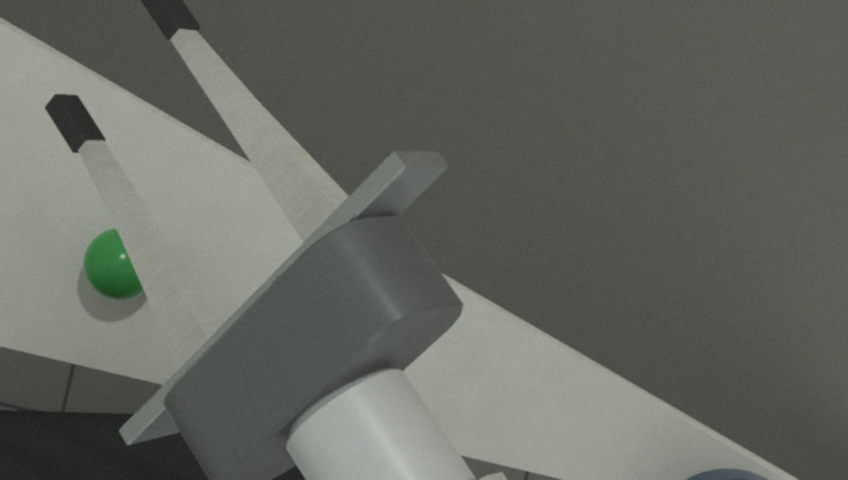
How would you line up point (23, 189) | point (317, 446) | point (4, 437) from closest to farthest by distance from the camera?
point (317, 446), point (4, 437), point (23, 189)

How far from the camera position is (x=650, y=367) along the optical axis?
1.50 meters

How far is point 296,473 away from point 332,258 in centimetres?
28.4

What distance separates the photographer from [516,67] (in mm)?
1487

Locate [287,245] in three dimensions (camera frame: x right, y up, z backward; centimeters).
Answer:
(-7.6, -0.3, -77.8)

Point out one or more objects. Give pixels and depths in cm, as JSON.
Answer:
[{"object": "ball", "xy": [111, 267], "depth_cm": 73.9}]

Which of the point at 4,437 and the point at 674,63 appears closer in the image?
the point at 4,437

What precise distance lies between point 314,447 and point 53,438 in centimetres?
36.0

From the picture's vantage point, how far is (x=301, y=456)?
1.277 feet

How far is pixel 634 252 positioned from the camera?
1.50 metres

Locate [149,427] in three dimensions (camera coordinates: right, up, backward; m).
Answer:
(-0.085, -0.058, -0.430)

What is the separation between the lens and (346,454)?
380mm

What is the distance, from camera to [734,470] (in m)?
0.78

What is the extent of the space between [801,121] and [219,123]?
621 mm

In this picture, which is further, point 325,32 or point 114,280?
point 325,32

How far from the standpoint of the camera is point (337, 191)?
1.324 feet

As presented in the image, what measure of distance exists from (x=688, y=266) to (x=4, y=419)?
35.61 inches

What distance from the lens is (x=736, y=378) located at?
1503mm
